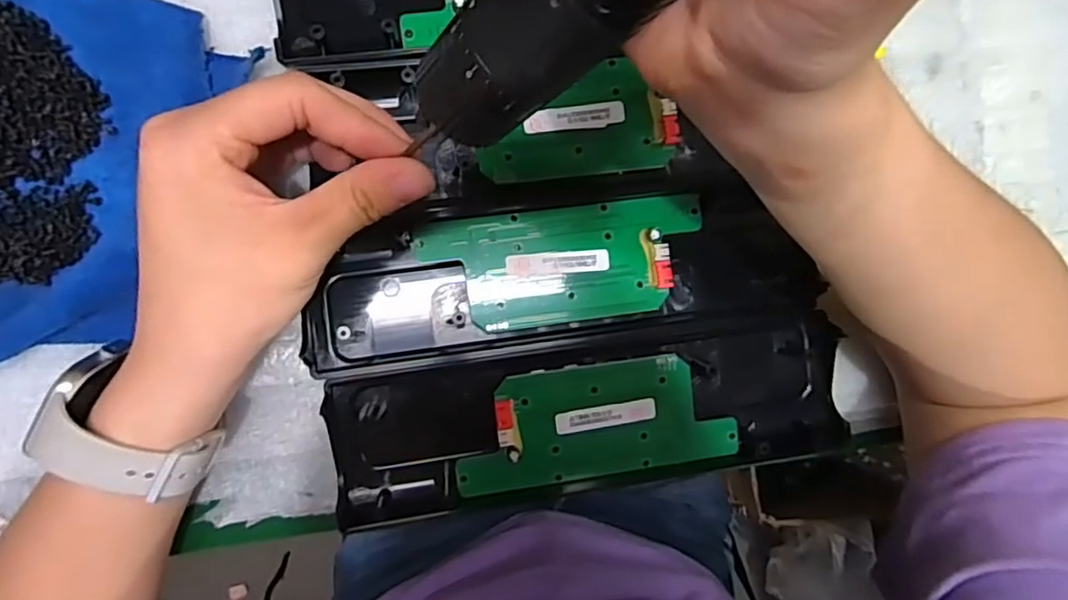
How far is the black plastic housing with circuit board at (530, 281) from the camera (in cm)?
29.5
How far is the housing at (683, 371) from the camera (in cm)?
29.8
